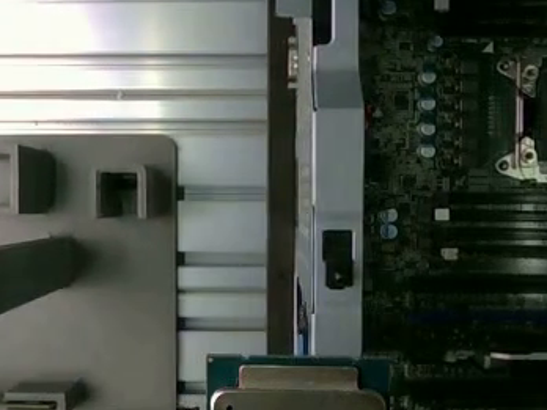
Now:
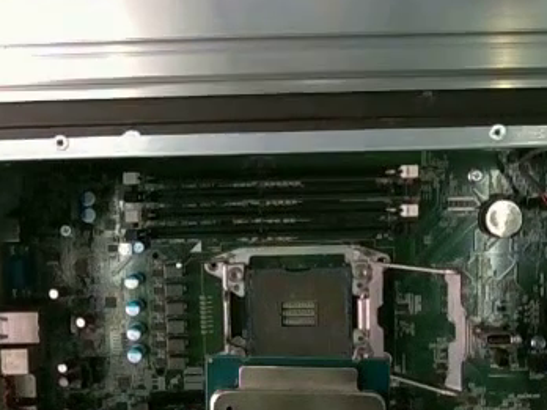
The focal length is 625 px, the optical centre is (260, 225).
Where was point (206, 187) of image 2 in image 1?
out of view
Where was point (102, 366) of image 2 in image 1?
[387, 166]
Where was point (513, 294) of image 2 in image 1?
out of view
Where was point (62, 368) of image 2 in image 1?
hidden
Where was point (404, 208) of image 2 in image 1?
out of view
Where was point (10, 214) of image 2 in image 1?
out of view
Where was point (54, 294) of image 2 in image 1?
hidden
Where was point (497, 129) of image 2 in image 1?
out of view
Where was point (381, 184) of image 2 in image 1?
out of view
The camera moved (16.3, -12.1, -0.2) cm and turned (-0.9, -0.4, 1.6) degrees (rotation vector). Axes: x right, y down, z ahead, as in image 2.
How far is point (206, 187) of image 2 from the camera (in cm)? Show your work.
In image 1: out of view, so can't triangulate
Depth ~ 34.5 cm
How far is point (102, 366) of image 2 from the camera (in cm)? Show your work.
In image 1: (387, 166)
Lens distortion: small
Corrected for the turn = (387, 166) rotated by (0.9, 0.4, -1.6) degrees = (390, 152)
Shift in x = 390 - 102 = 288 px
Pixels from centre = 390 - 260 = 130 px
Depth = (focal length * move right - pixels from centre * move ahead) / shift = (625 * 16.3 - 130 * (-0.2)) / 288 = (10187.5 - (-26)) / 288 = 10213.5 / 288 = 35.5 cm
